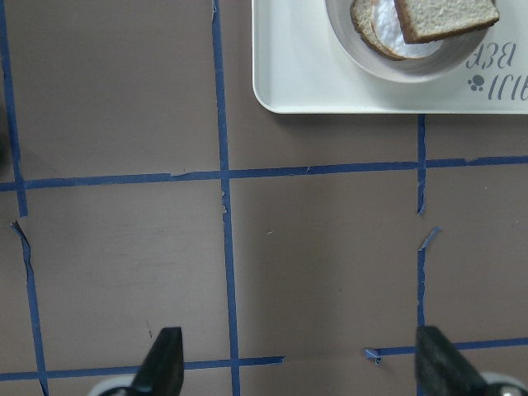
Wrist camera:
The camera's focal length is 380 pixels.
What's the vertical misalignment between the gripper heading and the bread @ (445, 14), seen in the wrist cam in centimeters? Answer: 22.4 cm up
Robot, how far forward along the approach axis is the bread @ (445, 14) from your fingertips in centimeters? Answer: about 27.1 cm
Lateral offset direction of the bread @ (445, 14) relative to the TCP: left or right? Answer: right
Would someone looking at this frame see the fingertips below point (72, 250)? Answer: yes
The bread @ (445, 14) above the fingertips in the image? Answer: yes
